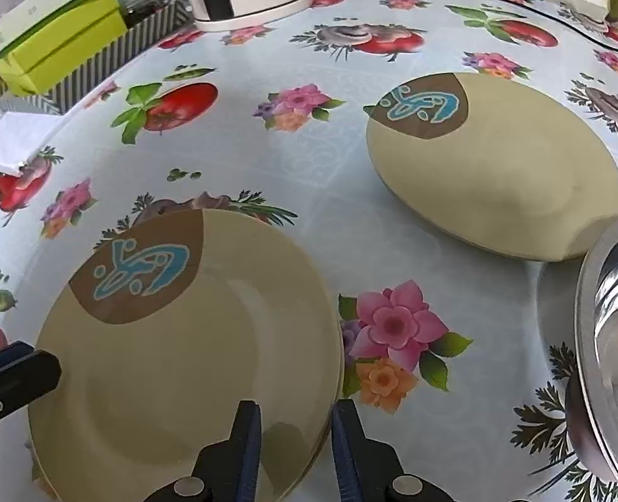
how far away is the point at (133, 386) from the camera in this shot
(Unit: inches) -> The point at (133, 386) sits about 5.8 in away.
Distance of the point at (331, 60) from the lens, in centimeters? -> About 28.9 cm from the camera.
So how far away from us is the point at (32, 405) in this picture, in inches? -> 5.3 in or so.
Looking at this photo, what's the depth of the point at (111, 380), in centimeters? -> That's 14.8 cm.
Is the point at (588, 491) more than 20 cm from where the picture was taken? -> No.
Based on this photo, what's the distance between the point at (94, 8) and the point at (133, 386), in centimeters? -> ~45.2 cm
